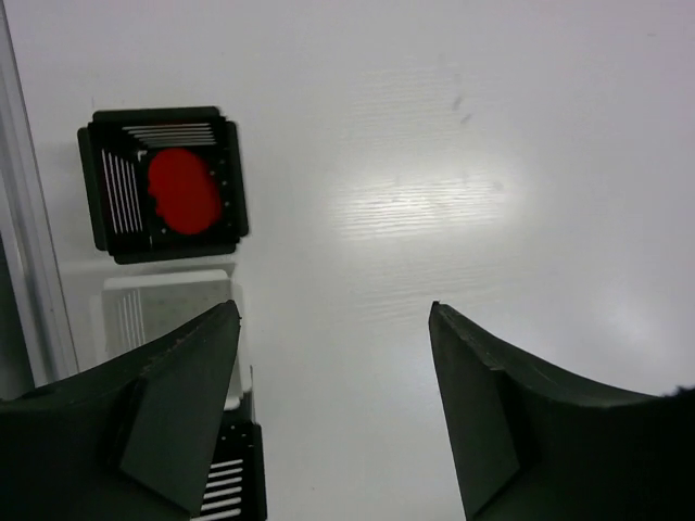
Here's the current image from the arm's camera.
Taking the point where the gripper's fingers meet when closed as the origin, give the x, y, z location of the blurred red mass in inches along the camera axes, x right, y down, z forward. (-4.4, -2.6, 5.9)
